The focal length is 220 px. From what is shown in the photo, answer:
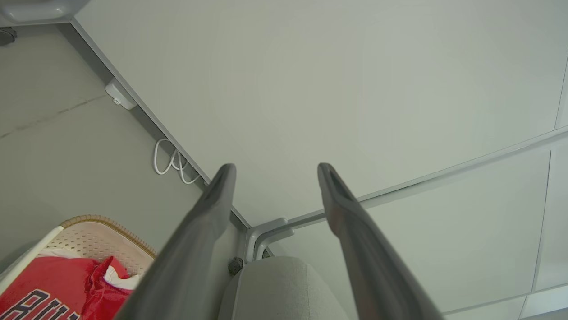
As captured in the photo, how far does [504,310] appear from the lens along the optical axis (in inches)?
49.96

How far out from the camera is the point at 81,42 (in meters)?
0.618

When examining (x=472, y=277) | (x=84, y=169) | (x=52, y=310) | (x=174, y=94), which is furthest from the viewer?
(x=472, y=277)

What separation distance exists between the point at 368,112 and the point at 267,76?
1.070 ft

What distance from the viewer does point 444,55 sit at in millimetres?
578

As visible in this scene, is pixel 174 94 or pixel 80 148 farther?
pixel 174 94

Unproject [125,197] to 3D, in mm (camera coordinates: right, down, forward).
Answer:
(-428, 102, 591)

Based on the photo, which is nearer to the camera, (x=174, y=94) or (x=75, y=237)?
(x=75, y=237)

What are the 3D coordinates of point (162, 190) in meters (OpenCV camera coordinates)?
(-0.393, 0.099, 0.715)

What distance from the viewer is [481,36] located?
54.6cm

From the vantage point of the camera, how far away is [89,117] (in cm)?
57.3

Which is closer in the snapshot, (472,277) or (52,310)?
(52,310)

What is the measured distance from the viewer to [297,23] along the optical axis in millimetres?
544

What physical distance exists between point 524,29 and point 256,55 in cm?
71.8

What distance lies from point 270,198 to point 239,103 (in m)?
0.403

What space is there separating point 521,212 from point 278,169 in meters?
1.048

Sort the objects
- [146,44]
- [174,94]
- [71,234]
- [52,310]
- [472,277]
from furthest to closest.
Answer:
[472,277], [174,94], [146,44], [71,234], [52,310]

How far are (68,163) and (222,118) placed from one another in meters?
0.390

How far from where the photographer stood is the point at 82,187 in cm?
50.0

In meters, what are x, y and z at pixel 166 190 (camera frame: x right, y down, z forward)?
(-0.389, 0.101, 0.729)

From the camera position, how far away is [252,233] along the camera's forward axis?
0.980m

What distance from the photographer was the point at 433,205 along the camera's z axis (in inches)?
34.64

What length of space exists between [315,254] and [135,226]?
0.793 m
